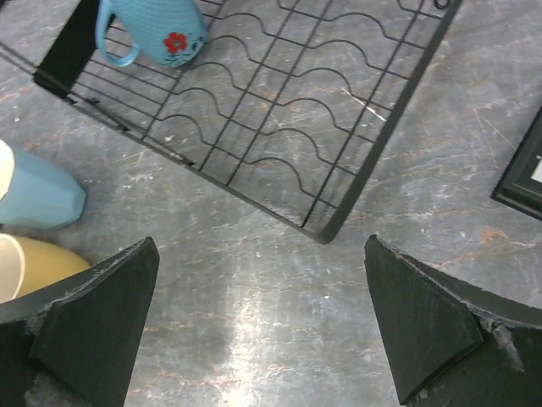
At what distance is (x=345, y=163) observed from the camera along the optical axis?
368 millimetres

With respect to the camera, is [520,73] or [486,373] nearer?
[486,373]

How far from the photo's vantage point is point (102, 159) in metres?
0.461

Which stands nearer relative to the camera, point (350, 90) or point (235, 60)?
point (350, 90)

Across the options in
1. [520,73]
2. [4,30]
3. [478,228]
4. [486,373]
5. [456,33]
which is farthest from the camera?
[4,30]

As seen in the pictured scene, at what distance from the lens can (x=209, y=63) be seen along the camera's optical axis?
0.436 meters

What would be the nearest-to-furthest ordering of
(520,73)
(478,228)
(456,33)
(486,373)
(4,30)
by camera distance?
(486,373) < (478,228) < (520,73) < (456,33) < (4,30)

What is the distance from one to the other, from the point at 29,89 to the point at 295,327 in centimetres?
51.4

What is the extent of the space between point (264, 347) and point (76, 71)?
419mm

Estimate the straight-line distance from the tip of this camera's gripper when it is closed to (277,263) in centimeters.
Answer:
22.0

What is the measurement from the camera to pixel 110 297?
4.06 inches

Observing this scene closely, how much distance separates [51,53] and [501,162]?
0.510 m

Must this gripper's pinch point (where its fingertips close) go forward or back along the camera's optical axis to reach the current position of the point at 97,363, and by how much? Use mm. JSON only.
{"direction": "back", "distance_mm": 55}

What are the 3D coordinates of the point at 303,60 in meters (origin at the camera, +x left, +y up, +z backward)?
(-0.036, 0.159, -0.408)

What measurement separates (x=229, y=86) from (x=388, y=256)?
13.91 inches

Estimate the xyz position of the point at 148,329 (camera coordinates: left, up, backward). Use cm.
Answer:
(13.1, -13.4, -38.7)

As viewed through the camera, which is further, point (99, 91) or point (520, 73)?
point (99, 91)

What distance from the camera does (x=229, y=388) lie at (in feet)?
1.142

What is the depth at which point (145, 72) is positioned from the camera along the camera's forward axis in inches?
18.47

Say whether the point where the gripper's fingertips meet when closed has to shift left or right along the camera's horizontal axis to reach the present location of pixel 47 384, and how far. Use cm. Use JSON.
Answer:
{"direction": "left", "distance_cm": 4.1}

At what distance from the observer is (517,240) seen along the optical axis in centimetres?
31.2

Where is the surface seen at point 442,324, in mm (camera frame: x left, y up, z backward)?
(-40, -28, -86)

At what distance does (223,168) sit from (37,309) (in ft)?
1.104

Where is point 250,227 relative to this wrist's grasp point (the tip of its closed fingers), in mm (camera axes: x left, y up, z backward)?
(17, -8, -233)

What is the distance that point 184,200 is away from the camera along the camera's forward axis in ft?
1.354

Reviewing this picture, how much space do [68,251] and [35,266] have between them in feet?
0.205

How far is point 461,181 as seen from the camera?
33.6 cm
